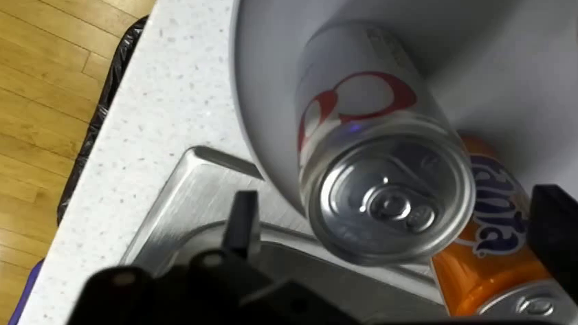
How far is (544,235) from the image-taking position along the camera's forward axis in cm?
14.6

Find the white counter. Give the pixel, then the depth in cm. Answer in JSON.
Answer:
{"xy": [185, 88], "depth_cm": 24.8}

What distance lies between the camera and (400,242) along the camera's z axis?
0.165 meters

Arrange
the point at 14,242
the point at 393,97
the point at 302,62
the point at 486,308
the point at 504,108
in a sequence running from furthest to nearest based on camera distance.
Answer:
1. the point at 14,242
2. the point at 504,108
3. the point at 302,62
4. the point at 486,308
5. the point at 393,97

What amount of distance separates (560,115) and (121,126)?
0.231 meters

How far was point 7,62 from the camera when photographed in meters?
1.115

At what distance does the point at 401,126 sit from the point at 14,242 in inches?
57.99

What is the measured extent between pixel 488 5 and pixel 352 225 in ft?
0.452

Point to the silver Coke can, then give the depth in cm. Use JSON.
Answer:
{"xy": [381, 150], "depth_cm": 15.0}

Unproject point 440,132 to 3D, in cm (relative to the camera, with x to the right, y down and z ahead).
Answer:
(4.6, -0.9, 15.0)

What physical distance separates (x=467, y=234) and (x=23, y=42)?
1.133 metres

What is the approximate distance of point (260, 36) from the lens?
0.740 feet

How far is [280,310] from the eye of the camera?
0.289ft

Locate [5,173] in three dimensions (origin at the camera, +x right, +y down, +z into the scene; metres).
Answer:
(-0.705, 0.027, 1.265)

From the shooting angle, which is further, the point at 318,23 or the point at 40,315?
the point at 40,315

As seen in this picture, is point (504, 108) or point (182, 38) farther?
point (504, 108)

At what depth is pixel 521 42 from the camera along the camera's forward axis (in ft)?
0.794

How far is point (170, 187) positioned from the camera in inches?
10.91

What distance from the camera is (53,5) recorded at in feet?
3.463
